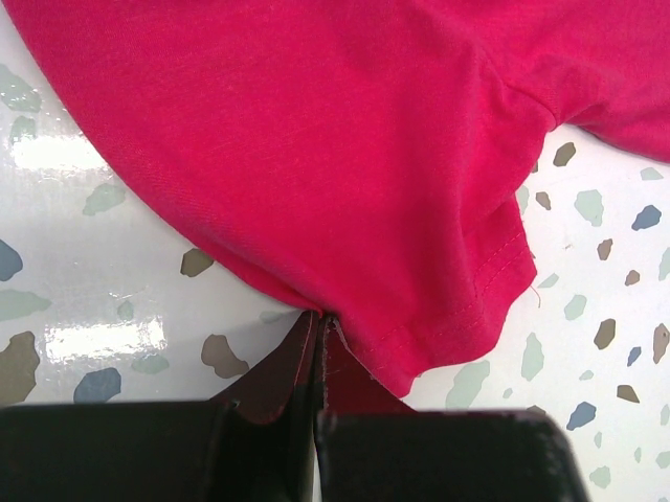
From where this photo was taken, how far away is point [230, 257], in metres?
About 0.139 metres.
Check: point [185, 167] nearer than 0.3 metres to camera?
Yep.
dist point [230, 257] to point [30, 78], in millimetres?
~78 millimetres
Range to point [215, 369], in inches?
Its depth is about 5.6 inches.
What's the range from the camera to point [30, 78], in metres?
Point [30, 78] sits about 0.119 metres away.
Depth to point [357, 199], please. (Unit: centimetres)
Approximately 14.9 centimetres.
